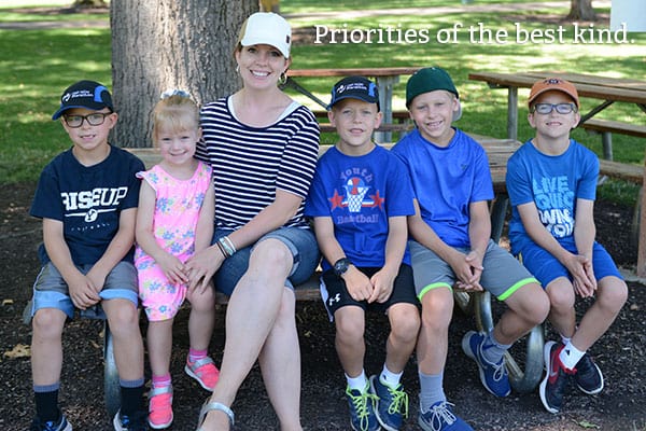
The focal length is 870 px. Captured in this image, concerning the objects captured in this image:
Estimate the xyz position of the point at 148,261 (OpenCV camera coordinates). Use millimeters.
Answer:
(-701, 183, 3484)

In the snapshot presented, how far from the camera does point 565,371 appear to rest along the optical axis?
11.8ft

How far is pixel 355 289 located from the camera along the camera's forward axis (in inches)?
133

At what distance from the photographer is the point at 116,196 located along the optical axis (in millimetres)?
3523

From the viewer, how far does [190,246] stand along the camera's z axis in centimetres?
357

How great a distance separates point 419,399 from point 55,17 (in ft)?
75.7

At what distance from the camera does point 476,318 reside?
13.6ft

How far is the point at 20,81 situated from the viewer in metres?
12.9

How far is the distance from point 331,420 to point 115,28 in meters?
2.56

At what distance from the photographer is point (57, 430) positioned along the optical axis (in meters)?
3.30

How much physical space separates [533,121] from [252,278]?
1.52 metres

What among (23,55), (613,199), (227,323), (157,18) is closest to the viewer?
(227,323)

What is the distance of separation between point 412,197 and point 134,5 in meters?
2.07

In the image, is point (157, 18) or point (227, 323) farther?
point (157, 18)

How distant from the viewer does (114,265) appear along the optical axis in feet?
11.3

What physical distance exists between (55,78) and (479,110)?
22.0 ft

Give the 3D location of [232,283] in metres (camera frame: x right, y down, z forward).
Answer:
(-0.36, 0.27, 3.41)

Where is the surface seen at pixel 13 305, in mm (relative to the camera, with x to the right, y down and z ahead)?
(-1675, 486, 4703)

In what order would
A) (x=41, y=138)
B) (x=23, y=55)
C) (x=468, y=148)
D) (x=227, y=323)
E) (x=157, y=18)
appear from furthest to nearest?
1. (x=23, y=55)
2. (x=41, y=138)
3. (x=157, y=18)
4. (x=468, y=148)
5. (x=227, y=323)

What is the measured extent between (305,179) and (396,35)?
1618 centimetres

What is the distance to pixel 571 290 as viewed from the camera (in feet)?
11.7

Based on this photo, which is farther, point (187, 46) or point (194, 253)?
point (187, 46)

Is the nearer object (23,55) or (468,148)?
(468,148)
